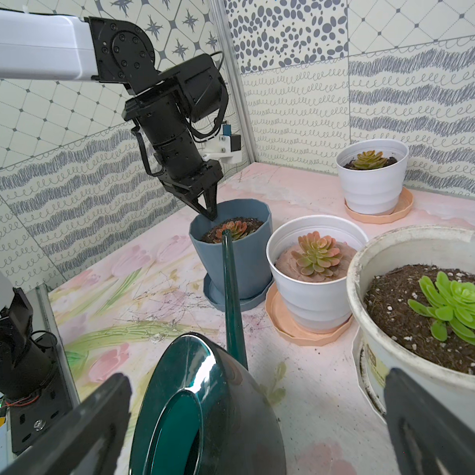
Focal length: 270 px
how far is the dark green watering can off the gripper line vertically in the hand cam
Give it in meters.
0.112 m down
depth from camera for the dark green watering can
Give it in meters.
0.188 m
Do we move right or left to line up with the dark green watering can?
left
